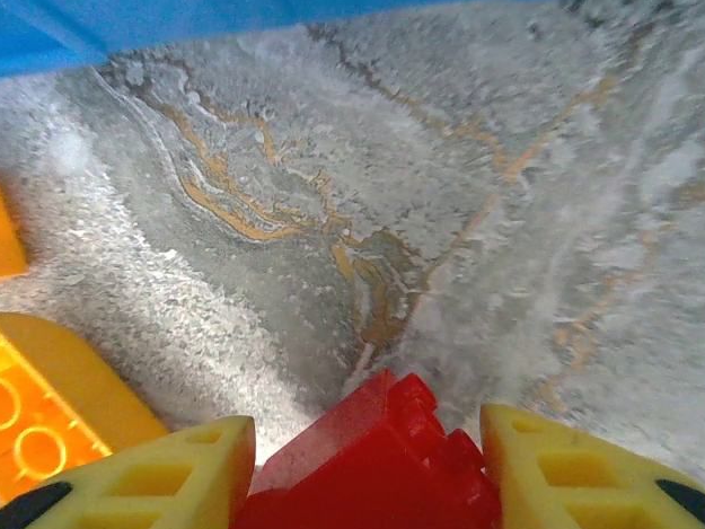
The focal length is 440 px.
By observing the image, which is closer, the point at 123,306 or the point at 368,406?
the point at 368,406

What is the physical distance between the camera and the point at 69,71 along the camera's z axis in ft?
0.385

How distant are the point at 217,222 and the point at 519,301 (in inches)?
3.19

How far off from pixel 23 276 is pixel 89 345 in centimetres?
3.0

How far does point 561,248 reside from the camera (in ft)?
0.355

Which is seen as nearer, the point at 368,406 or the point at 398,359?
the point at 368,406

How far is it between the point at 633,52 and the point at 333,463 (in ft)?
0.367

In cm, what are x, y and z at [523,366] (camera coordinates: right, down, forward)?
(4.4, 2.6, 11.2)

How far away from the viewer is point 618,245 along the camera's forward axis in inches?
4.20

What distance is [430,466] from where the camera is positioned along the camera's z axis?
7.2cm

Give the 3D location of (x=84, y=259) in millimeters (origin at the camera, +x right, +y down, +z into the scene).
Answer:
(-75, -1, 122)

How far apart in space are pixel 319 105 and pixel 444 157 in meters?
0.034

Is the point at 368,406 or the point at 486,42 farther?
the point at 486,42

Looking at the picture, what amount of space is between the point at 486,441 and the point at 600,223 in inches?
2.41

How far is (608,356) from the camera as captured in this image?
0.109m

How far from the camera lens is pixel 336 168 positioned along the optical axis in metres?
0.112

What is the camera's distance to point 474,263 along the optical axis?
0.111 m

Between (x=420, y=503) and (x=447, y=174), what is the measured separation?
0.241 feet

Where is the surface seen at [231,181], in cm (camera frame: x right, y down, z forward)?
(-3.2, -2.2, 11.6)

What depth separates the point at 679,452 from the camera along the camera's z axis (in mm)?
110

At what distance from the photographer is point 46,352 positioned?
107 mm
